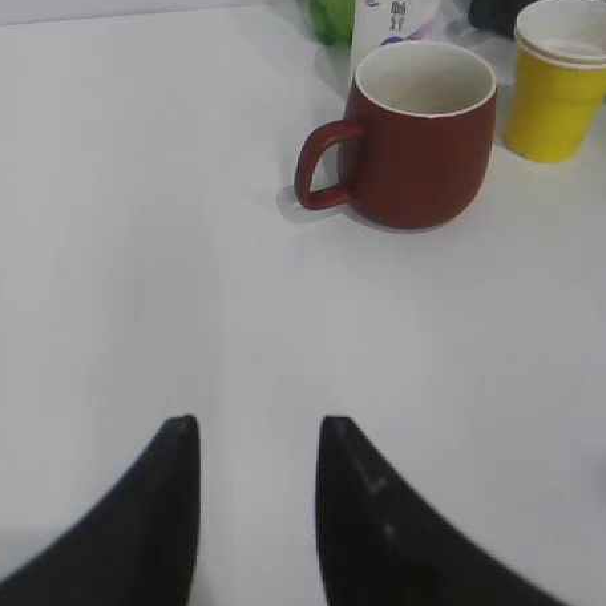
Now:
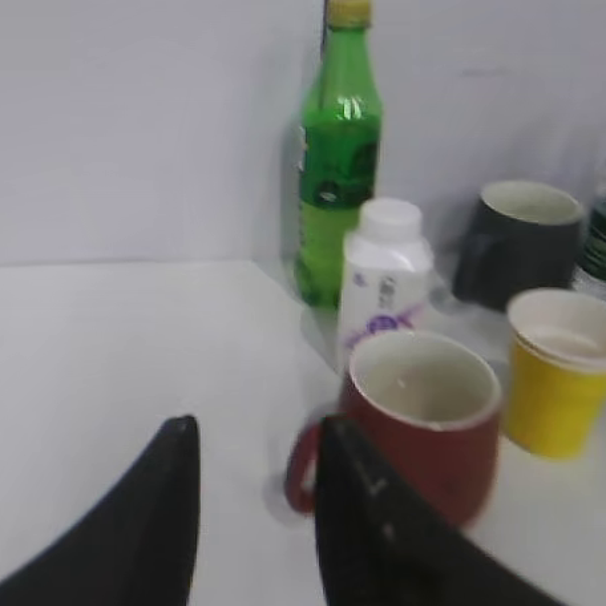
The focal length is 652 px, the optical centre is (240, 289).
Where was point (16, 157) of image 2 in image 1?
out of view
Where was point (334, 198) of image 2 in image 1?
out of view
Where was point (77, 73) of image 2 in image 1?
out of view
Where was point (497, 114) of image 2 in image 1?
out of view
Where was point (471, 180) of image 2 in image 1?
out of view
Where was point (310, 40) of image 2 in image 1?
out of view
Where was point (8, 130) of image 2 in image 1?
out of view
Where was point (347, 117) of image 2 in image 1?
out of view
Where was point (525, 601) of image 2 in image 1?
on the gripper
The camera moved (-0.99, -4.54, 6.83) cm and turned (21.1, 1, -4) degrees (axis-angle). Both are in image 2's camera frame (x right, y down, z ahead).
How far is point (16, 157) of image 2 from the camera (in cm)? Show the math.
Match in image 1: out of view, so can't triangulate
Depth ~ 57.2 cm
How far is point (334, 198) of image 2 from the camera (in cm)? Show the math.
Match in image 1: out of view, so can't triangulate
Depth ~ 51.3 cm
